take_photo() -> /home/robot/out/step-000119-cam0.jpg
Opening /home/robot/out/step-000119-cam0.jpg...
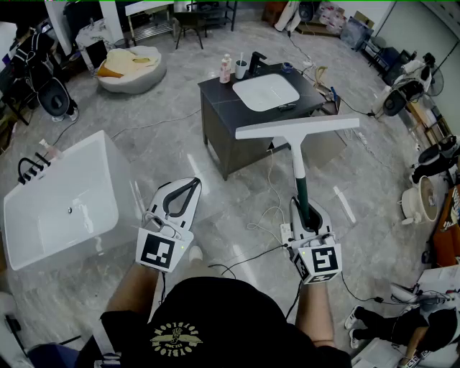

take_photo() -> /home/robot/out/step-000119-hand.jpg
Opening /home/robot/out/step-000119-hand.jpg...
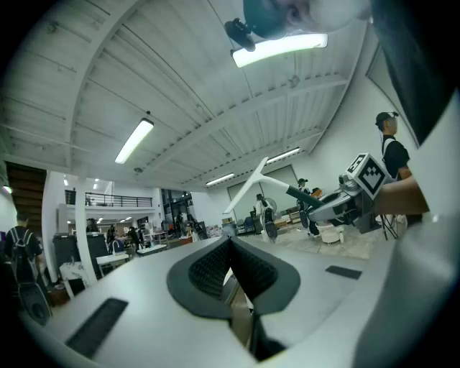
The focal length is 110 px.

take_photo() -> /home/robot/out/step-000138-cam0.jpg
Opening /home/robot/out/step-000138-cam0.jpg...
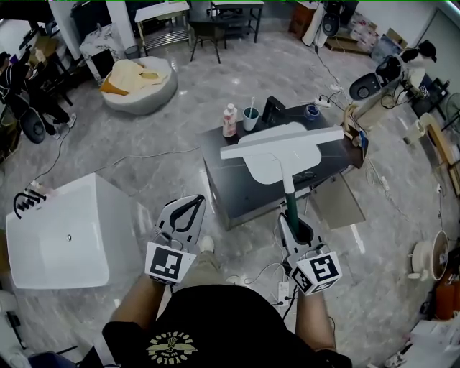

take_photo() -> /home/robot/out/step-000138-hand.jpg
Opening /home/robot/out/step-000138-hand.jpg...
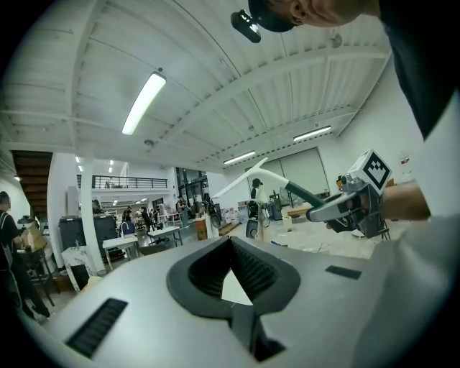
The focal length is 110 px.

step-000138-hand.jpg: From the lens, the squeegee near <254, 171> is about 0.3 m away.
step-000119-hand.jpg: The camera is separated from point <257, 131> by 2.5 m.
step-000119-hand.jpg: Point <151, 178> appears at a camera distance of 3.1 m.
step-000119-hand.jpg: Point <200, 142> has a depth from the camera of 2.4 m.
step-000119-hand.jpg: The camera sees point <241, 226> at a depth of 5.2 m.
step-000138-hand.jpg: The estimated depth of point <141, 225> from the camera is 4.7 m.
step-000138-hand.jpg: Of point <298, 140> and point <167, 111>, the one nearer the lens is point <167, 111>.
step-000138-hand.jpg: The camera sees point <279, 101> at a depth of 1.8 m.
